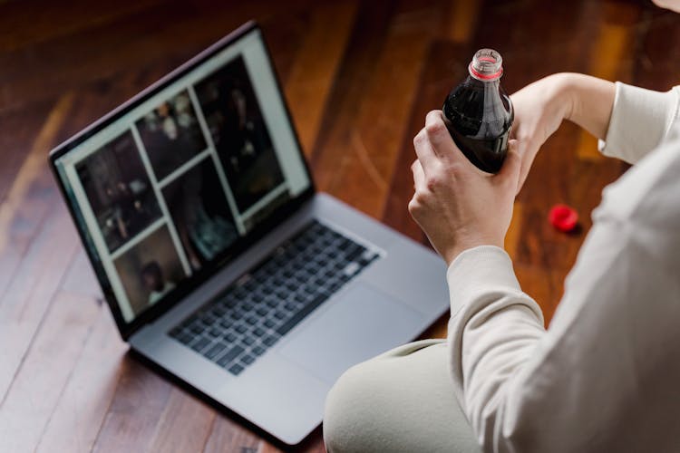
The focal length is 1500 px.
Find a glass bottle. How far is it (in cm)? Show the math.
Location: (480, 112)
Opposite edges: (480, 50), (481, 169)
Span in the image = √((481 - 480)² + (169 - 50)²) = 119 px
Actual span ≈ 10.4 cm
Distance from the camera = focal length × actual span / span in the image = 1500 × 10.4 / 119 = 131.1 cm
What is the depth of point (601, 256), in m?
1.086
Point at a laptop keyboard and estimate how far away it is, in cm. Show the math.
Location: (273, 296)
Opposite edges: (197, 351), (353, 240)
Span in the image = √((353 - 197)² + (351 - 240)²) = 191 px
Actual span ≈ 20.5 cm
Distance from the camera = focal length × actual span / span in the image = 1500 × 20.5 / 191 = 161.0 cm
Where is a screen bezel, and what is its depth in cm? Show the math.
Location: (239, 244)
Opposite edges: (120, 331), (250, 21)
Span in the image = √((250 - 120)² + (331 - 21)²) = 336 px
Actual span ≈ 35.5 cm
Distance from the camera = focal length × actual span / span in the image = 1500 × 35.5 / 336 = 158.5 cm
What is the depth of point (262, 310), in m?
1.591
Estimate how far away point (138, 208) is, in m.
1.544
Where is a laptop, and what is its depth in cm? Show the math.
Location: (238, 244)
Opposite edges: (122, 106), (344, 371)
Span in the image = √((344 - 122)² + (371 - 106)²) = 346 px
Actual span ≈ 36.4 cm
Distance from the camera = focal length × actual span / span in the image = 1500 × 36.4 / 346 = 157.8 cm
